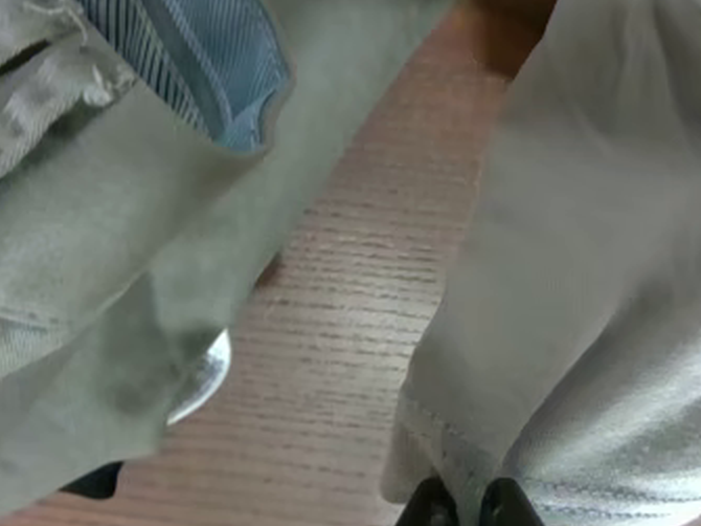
depth of point x=250, y=514 Answer: about 9.9 inches
depth of point x=166, y=53 Answer: about 4.9 inches
depth of point x=570, y=61 Answer: about 7.3 inches
depth of point x=670, y=55 Answer: about 7.0 inches
